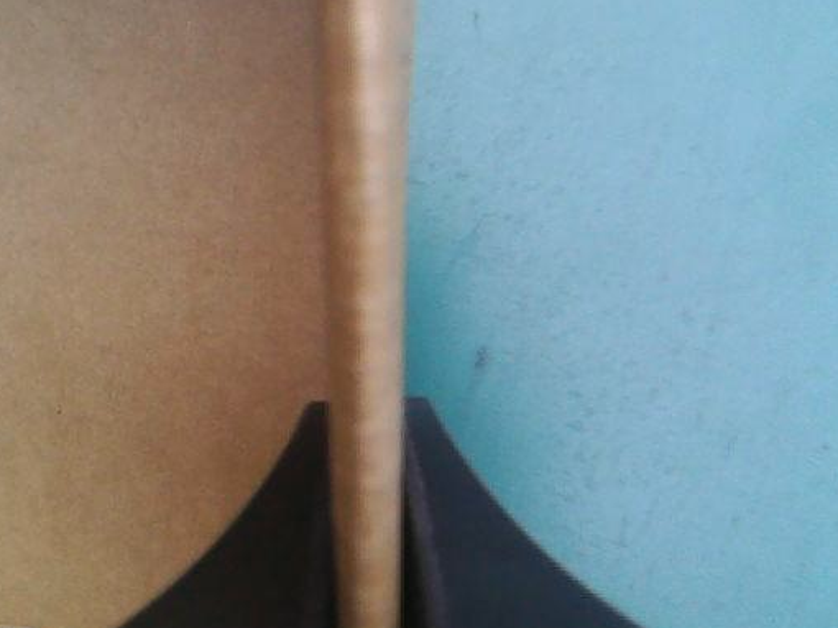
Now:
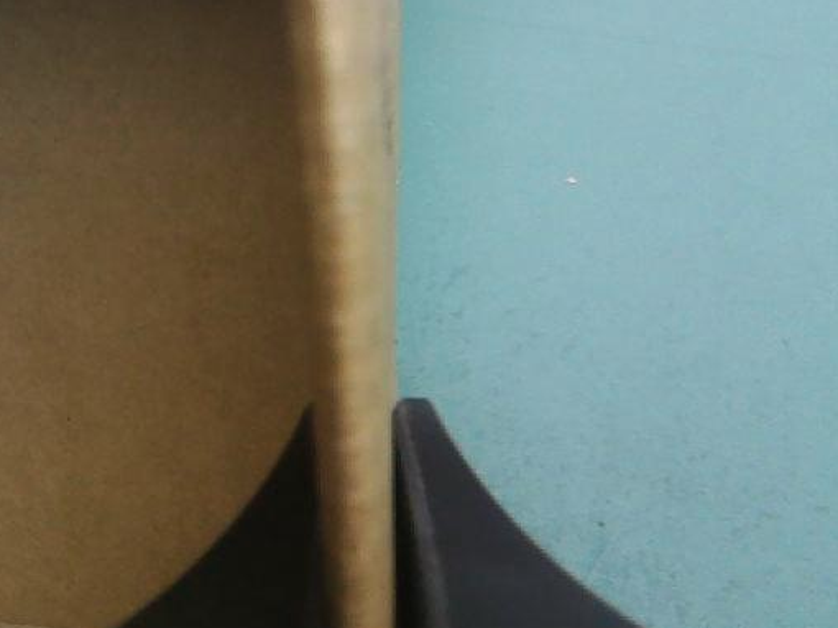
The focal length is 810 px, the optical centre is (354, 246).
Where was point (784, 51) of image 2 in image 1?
out of view
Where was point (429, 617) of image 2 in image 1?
on the gripper
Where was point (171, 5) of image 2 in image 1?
out of view
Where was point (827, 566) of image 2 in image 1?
[460, 227]
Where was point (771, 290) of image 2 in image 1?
out of view
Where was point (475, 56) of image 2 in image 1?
out of view
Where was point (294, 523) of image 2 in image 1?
on the gripper
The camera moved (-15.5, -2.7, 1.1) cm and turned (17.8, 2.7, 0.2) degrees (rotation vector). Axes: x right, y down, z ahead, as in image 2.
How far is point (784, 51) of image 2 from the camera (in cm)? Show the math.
Same point in image 1: out of view, so can't triangulate
Depth ≈ 43.9 cm
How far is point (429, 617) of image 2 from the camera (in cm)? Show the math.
Same point in image 1: it moves with the camera, so can't triangulate
Depth ≈ 7.0 cm
